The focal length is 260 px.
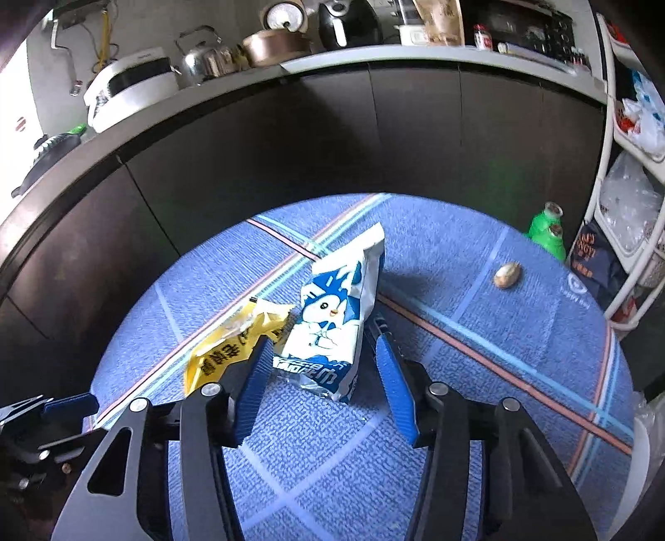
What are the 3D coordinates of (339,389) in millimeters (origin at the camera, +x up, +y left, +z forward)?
(-58, -8, 126)

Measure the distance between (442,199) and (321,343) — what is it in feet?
3.092

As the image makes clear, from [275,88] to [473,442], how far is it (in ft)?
3.350

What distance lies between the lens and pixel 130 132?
0.326 metres

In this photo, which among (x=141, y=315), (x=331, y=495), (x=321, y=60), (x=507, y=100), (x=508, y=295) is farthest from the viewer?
(x=321, y=60)

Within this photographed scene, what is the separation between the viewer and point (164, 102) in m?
0.371

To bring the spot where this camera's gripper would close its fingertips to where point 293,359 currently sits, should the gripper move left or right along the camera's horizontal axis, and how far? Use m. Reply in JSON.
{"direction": "left", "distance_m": 0.021}

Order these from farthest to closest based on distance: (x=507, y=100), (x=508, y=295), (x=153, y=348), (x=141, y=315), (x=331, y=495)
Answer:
(x=507, y=100), (x=141, y=315), (x=153, y=348), (x=508, y=295), (x=331, y=495)

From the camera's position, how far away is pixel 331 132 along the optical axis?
0.853 metres

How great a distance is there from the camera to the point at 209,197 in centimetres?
57.6

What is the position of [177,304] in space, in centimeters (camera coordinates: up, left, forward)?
(-2.8, 16.7, 25.4)

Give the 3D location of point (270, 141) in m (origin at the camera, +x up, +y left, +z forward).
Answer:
(0.467, 0.184, 0.758)

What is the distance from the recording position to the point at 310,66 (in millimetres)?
666

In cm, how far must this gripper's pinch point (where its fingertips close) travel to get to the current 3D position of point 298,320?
5.5

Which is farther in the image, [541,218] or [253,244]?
[541,218]

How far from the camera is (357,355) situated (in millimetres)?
138

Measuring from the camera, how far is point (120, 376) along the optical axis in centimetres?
19.8

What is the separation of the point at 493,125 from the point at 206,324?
0.954 m

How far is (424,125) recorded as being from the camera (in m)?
0.709

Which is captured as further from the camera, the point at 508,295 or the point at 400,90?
the point at 400,90

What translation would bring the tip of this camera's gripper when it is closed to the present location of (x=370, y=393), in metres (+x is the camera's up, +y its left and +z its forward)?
(-0.039, -0.029, 0.027)

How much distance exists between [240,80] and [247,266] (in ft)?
2.152

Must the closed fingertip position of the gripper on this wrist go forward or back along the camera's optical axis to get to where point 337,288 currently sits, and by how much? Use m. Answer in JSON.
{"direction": "forward", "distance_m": 0.056}

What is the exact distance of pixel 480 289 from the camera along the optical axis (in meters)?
0.189

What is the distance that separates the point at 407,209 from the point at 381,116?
68.2cm

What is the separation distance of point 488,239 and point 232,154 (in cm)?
65.5
